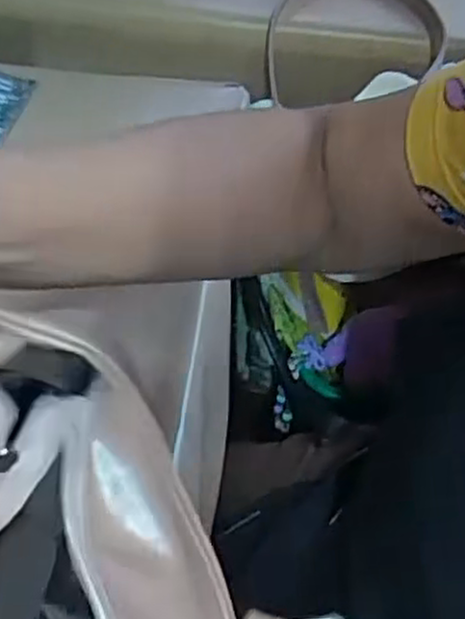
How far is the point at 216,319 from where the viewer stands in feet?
1.58

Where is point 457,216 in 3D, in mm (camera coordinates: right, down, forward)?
(95, -40, 314)

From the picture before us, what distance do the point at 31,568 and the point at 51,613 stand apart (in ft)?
0.06

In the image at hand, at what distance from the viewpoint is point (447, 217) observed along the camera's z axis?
12.37 inches

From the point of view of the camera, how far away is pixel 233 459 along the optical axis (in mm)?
527

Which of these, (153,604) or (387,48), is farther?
(387,48)

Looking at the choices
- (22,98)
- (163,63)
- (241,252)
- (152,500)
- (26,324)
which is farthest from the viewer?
(163,63)

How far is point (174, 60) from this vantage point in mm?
825

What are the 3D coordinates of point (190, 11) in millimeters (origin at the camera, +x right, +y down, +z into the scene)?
(-45, -318, 773)

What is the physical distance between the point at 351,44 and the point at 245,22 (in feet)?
0.38

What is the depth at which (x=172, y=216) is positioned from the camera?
314 mm

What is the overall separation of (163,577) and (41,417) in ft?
0.23

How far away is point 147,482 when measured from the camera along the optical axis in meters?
0.25

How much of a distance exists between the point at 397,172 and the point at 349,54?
0.48 meters

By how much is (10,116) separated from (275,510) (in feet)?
1.21

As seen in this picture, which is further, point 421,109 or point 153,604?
point 421,109

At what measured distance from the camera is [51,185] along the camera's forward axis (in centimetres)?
27.1

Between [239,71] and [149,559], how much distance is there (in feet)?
2.21

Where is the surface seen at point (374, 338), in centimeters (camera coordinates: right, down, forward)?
(11.2, 2.3, 58.9)

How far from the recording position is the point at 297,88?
0.76 m

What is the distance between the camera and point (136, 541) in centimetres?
25.9

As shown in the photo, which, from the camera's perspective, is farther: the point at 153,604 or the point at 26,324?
the point at 153,604

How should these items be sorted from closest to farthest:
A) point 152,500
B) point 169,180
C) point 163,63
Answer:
point 152,500
point 169,180
point 163,63
